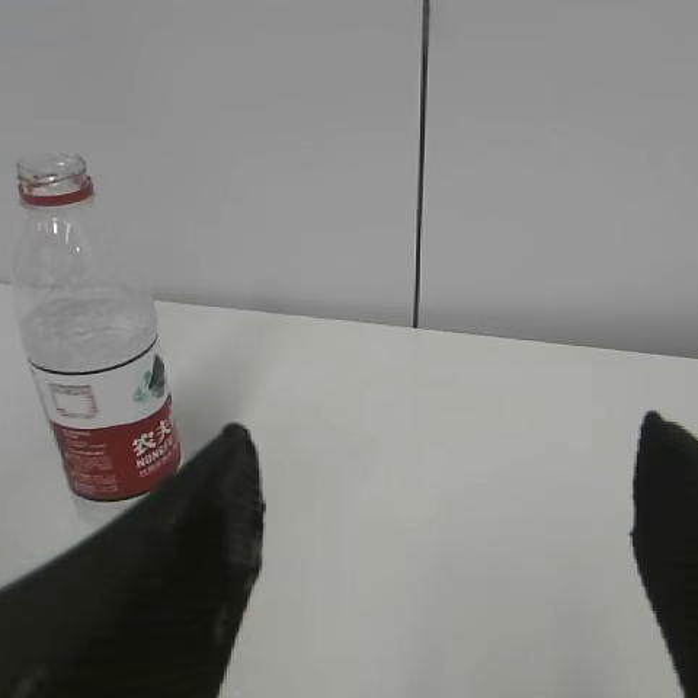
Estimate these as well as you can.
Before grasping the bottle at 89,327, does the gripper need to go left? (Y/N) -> Y
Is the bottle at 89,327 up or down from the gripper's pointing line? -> The gripper should go down.
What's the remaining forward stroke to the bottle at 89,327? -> It's 23 cm.
